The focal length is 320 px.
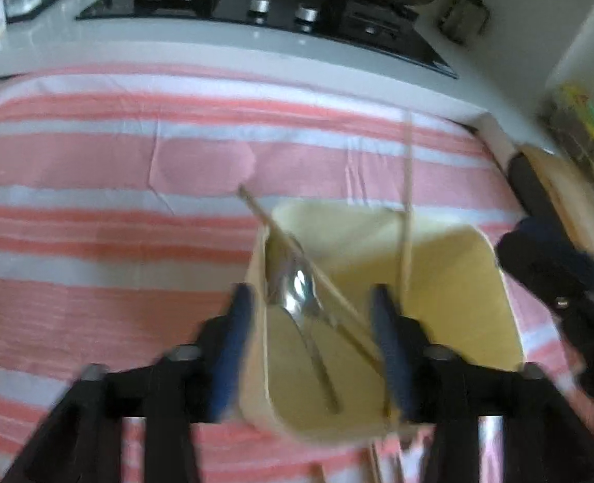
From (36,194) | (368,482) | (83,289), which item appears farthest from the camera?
(36,194)

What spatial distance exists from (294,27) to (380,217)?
0.442m

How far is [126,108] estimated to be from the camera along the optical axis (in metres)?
0.341

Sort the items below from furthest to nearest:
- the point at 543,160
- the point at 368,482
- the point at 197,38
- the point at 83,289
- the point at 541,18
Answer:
the point at 541,18 → the point at 543,160 → the point at 197,38 → the point at 83,289 → the point at 368,482

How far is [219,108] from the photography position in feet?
1.240

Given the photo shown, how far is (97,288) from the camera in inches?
9.13

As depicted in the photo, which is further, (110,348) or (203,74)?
(203,74)

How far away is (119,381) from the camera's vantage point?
73 millimetres

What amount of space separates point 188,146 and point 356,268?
236mm

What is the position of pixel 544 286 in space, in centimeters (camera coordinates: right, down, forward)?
(10.6, 2.2, 10.7)

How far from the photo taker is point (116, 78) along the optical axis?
13.29 inches

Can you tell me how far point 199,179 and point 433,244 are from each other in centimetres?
23.3

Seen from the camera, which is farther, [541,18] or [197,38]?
[541,18]

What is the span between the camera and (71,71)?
317mm

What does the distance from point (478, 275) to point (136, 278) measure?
267 millimetres

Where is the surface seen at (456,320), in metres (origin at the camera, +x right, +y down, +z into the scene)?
(0.113, 0.059, 0.205)

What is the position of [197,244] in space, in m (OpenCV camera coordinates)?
(-0.089, 0.004, 0.280)

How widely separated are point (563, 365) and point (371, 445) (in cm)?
30.2

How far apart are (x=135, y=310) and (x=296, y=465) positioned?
0.176 meters

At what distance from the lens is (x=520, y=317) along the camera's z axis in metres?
0.324

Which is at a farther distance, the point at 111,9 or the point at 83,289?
the point at 111,9

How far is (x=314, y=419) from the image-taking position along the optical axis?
21.9cm

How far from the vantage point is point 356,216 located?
0.188m
